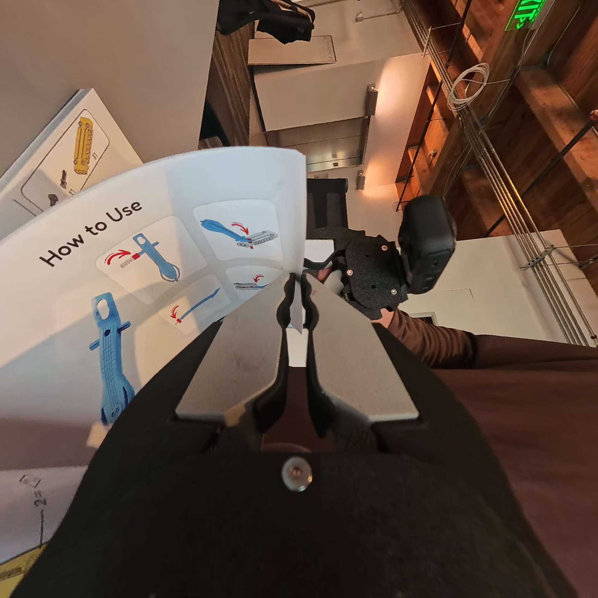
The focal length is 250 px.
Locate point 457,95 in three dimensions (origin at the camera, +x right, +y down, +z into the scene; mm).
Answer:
(2010, -2573, 3171)

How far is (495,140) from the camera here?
3.43 metres

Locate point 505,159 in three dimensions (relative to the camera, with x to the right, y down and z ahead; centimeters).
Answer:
(271.8, -182.9, 330.0)

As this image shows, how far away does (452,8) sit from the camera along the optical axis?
3.90 metres

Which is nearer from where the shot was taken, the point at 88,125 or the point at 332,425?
the point at 332,425

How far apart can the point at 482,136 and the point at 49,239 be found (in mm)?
4160

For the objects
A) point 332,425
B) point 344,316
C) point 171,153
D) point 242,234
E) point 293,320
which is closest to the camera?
point 332,425

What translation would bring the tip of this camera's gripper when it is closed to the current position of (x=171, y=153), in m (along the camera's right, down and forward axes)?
(-0.117, -0.119, 0.077)

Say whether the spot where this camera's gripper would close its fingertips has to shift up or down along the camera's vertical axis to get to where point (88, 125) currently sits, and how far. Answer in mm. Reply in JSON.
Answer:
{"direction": "up", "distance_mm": 84}

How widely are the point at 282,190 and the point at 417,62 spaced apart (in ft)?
19.66

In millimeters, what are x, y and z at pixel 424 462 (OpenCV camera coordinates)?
(28, 36, 55)

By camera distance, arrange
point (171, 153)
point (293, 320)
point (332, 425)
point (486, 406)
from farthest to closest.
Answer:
1. point (486, 406)
2. point (171, 153)
3. point (293, 320)
4. point (332, 425)

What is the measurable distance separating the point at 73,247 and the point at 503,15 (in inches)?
162.14

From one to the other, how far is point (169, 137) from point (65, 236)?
0.17 m

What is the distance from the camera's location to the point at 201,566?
3.9 centimetres

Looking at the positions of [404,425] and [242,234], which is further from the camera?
[242,234]

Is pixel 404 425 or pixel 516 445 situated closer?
pixel 404 425

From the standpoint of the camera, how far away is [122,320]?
136 mm

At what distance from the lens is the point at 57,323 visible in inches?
4.28

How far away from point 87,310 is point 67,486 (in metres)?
0.08

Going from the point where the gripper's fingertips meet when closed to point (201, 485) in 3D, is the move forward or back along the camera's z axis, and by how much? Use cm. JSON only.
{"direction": "back", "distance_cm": 10.4}

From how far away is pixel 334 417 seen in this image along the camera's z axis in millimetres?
69

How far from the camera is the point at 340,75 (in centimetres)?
429.7

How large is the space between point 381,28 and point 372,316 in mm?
6573

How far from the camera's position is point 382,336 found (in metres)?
0.09

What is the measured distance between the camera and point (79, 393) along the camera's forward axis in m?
0.12

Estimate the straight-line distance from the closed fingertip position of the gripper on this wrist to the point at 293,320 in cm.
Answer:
4.5
